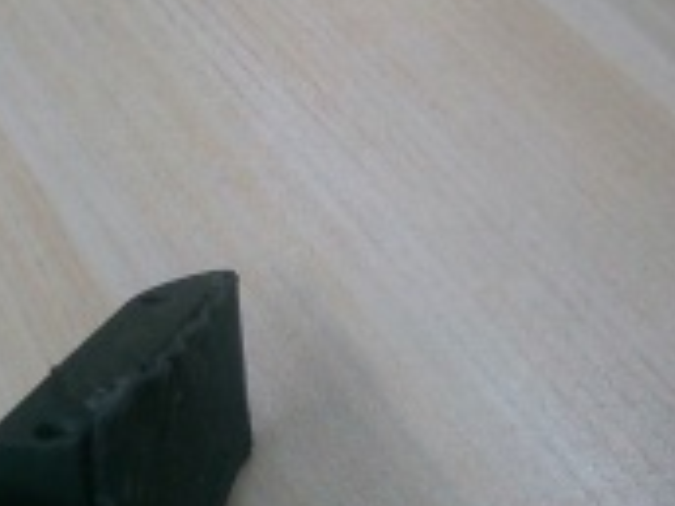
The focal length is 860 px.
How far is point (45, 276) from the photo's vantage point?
0.122 metres

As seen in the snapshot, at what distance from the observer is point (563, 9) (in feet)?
0.443

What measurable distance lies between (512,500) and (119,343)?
49 mm

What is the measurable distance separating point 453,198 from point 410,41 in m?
0.031

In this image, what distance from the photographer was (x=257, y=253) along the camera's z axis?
11.9 centimetres

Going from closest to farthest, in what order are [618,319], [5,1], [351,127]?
1. [618,319]
2. [351,127]
3. [5,1]

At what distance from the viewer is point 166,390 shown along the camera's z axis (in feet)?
0.241

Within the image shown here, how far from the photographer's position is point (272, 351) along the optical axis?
0.112 m

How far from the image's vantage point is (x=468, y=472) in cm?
10.0

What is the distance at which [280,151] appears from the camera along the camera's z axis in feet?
0.420

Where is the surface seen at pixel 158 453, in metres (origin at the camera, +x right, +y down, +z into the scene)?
(-0.014, 0.016, 0.072)

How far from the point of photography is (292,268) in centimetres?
11.7

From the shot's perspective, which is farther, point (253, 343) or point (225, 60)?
point (225, 60)

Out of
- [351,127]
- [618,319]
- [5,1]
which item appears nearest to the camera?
[618,319]

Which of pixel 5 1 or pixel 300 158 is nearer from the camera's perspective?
pixel 300 158

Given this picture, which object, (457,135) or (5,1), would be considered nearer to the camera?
(457,135)

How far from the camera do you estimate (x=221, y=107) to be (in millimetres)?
134

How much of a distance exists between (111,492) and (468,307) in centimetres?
5.8

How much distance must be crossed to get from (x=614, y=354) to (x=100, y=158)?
7.9 centimetres

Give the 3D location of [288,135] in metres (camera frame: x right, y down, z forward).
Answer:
(-0.007, -0.017, 0.129)

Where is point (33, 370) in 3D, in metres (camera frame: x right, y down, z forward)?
(-0.038, 0.015, 0.115)

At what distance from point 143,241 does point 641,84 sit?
7.6 cm

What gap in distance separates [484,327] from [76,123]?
7.0 cm
